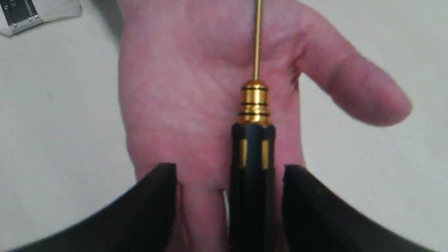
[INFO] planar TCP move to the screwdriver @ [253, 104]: right by 0.3 inches, then up by 1.2 inches
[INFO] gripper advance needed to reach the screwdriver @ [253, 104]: 0.3 inches
